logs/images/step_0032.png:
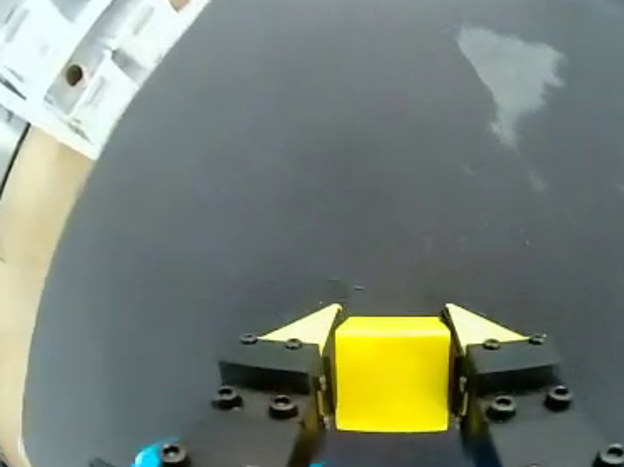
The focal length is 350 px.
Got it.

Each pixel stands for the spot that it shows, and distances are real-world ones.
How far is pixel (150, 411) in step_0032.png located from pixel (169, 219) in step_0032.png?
Around 12 centimetres.
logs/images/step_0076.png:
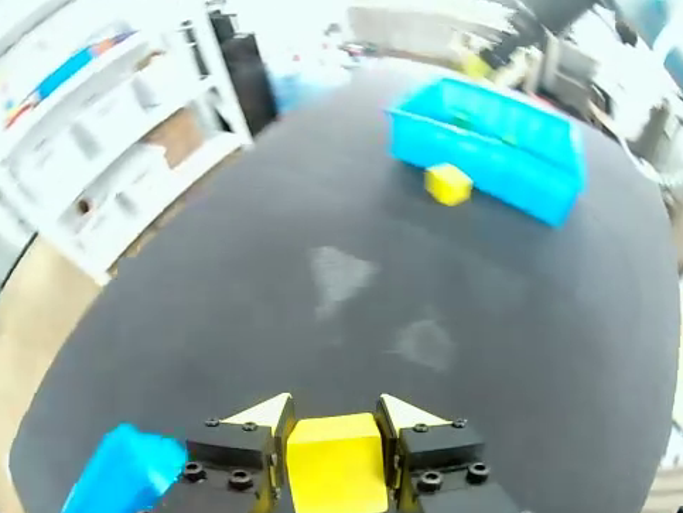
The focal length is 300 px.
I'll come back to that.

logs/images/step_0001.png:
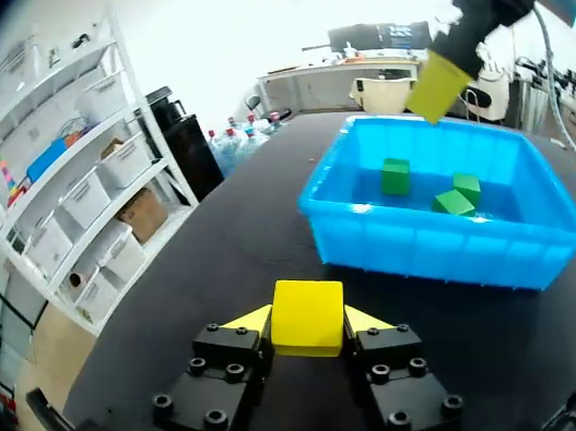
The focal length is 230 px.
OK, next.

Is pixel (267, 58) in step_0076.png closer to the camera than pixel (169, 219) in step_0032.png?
No.
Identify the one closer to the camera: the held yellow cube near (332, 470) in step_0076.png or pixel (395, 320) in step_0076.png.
The held yellow cube near (332, 470) in step_0076.png.
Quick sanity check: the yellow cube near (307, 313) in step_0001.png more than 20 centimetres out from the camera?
No.
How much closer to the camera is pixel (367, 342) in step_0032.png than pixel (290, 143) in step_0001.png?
32 centimetres.
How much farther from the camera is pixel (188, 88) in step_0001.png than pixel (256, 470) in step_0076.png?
167 centimetres.
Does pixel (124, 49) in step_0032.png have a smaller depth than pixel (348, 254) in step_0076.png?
No.
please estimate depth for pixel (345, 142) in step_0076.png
Around 40 centimetres.
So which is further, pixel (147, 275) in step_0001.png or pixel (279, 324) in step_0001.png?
Pixel (147, 275) in step_0001.png.
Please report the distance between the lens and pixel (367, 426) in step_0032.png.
Around 10 centimetres.
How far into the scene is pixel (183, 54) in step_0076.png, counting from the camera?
Around 100 centimetres.
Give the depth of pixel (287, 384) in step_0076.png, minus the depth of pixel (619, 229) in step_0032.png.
11 centimetres.
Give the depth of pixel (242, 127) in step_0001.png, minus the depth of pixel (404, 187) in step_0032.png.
161 centimetres.
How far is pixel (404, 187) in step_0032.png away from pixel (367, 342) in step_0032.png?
Around 8 centimetres.
